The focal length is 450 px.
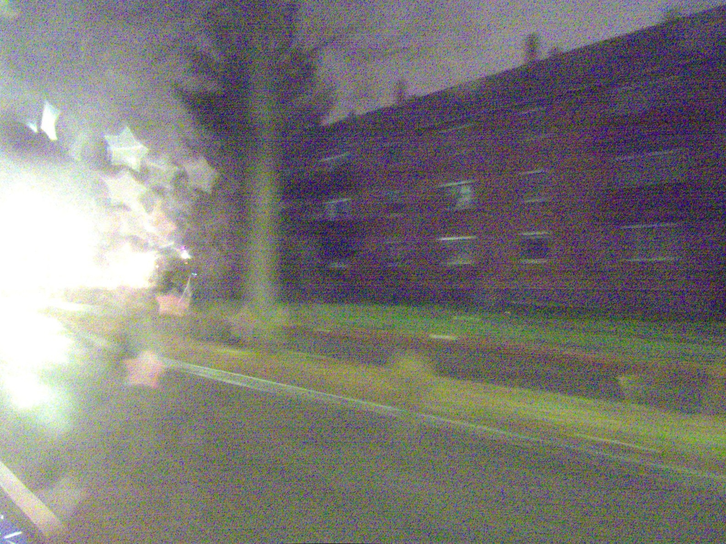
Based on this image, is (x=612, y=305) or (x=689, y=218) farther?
(x=612, y=305)

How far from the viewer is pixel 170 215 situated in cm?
2468

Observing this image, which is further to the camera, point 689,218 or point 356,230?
point 356,230

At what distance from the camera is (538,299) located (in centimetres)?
2105

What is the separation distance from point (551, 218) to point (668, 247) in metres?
4.42

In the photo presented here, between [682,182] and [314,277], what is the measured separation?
17135 mm

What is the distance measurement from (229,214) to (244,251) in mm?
1769

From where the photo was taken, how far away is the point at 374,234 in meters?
26.6

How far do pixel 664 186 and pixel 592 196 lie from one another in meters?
2.77

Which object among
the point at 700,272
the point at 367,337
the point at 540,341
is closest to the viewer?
the point at 540,341

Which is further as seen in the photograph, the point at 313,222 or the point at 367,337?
the point at 313,222

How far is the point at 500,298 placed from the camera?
22119 millimetres

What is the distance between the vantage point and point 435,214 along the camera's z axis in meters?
24.1

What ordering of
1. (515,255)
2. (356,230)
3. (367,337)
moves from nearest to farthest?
(367,337), (515,255), (356,230)

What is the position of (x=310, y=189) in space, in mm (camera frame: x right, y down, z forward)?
(-2652, -4004, 22397)

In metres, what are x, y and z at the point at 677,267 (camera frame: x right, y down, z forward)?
(11.89, -0.18, 17.95)

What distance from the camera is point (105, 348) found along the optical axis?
33.9 feet

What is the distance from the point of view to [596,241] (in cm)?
1958

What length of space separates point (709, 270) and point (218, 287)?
18444 mm

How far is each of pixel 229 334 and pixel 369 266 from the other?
1578 cm

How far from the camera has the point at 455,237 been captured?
77.1 ft

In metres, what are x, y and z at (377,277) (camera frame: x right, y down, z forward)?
(0.79, 0.30, 26.45)

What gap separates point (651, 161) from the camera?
731 inches
